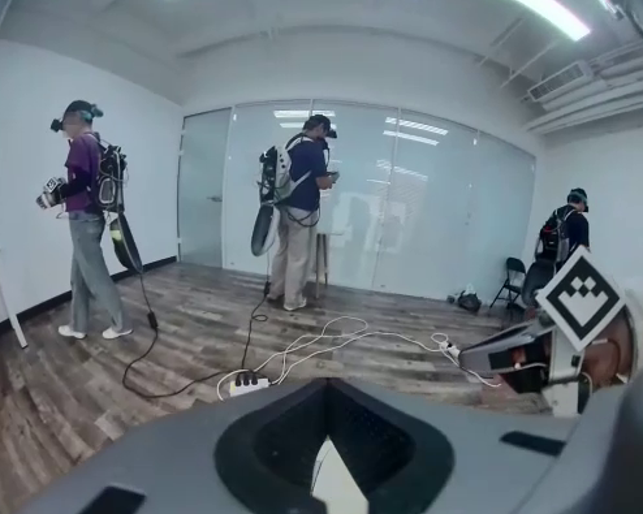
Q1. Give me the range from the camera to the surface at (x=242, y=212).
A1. 2.567 meters

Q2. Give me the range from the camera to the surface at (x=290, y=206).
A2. 1.639 meters

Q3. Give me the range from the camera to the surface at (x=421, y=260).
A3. 2.402 meters

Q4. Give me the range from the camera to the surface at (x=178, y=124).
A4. 2.382 meters

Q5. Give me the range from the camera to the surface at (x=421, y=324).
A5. 1.708 meters

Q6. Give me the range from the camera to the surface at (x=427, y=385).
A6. 0.948 meters

